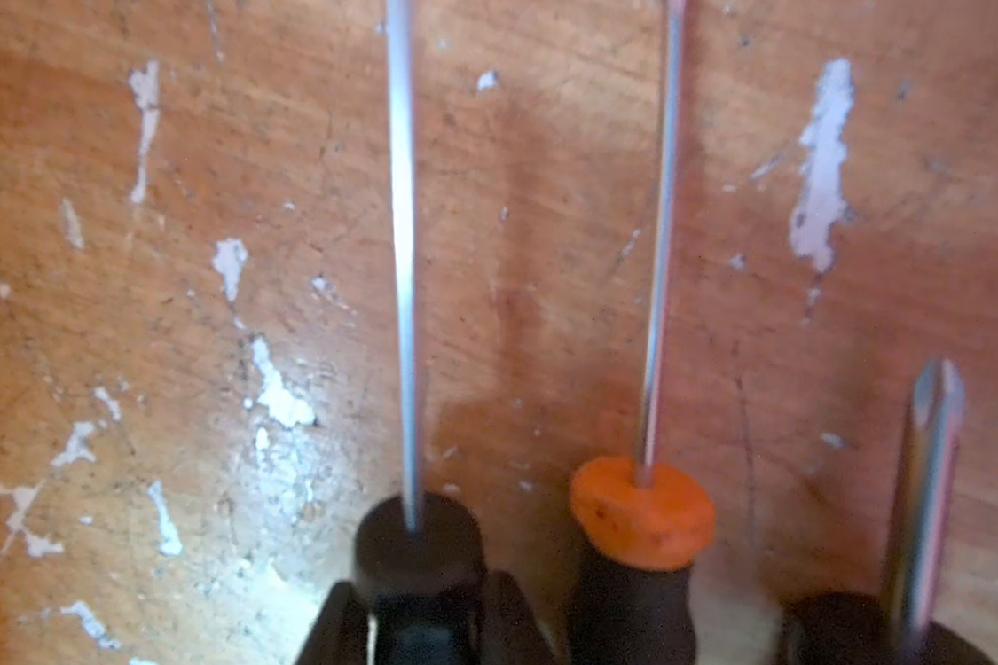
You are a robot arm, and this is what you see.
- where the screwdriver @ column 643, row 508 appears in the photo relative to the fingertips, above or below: above
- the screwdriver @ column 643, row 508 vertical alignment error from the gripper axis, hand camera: 1 inch up
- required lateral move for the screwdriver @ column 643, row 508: right
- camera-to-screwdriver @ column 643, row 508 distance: 3 inches
